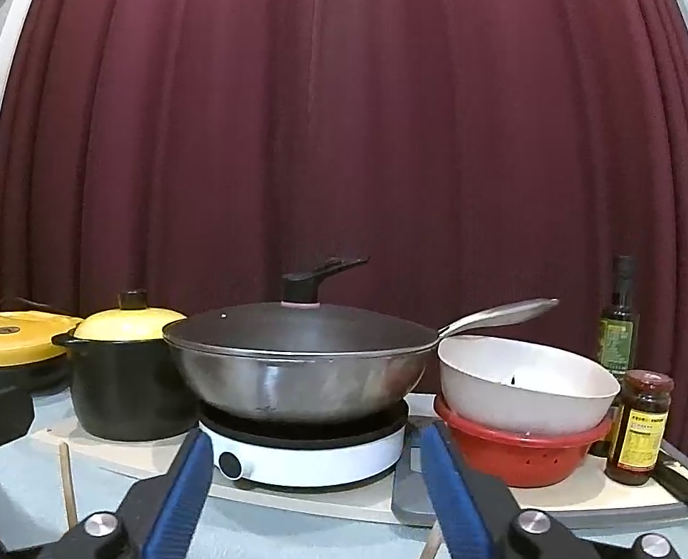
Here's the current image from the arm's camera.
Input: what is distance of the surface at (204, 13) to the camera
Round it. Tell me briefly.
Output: About 0.91 meters from the camera.
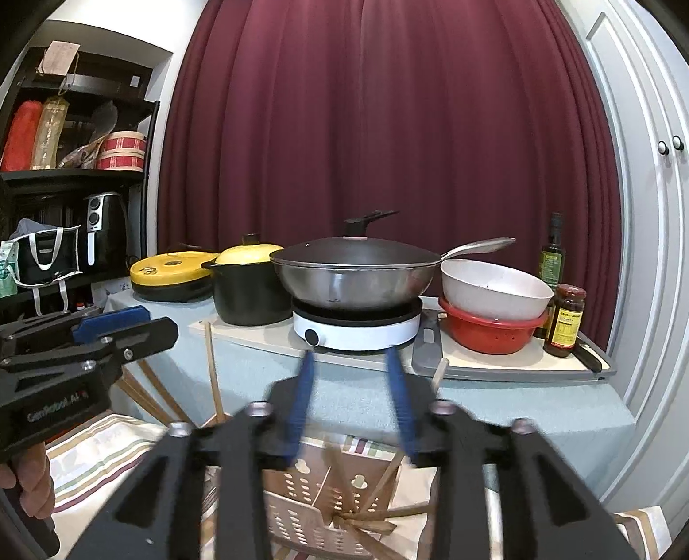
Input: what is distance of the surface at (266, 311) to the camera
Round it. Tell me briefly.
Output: About 0.59 meters from the camera.
